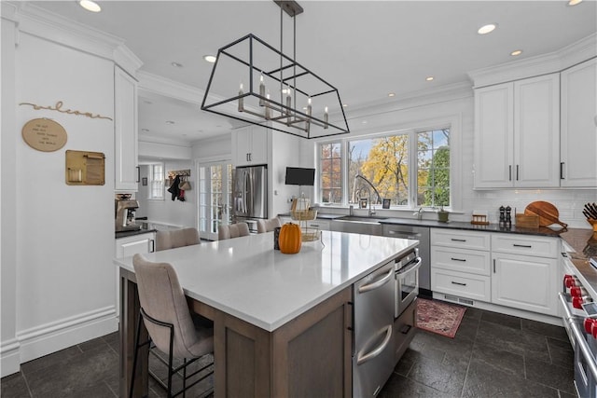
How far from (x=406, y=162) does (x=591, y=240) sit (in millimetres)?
2378

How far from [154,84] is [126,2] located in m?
1.45

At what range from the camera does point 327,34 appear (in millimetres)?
2521

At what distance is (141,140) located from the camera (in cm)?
685

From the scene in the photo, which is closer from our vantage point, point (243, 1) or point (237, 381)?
point (237, 381)

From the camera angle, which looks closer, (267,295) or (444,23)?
(267,295)

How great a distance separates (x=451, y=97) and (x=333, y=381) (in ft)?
13.0

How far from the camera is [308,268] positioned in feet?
4.99

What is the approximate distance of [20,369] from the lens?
206 centimetres

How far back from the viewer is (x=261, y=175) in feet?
16.1

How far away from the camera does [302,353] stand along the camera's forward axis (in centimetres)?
110

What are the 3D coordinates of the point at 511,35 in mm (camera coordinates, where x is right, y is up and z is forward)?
(1990, 1524, 2543)

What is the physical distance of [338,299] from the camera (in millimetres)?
1293

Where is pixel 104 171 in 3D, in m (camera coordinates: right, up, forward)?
(-1.89, 0.26, 2.66)

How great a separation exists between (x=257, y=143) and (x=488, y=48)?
355cm

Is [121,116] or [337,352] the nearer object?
[337,352]

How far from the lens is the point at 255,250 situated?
203 cm

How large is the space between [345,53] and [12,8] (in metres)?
2.75

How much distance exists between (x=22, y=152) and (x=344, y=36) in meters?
2.91

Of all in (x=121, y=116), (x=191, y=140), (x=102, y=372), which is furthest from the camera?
(x=191, y=140)

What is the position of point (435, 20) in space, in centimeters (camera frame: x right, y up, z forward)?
(117, 152, 232)

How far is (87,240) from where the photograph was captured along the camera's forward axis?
254cm

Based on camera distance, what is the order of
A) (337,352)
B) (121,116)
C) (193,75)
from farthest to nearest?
(193,75) > (121,116) > (337,352)
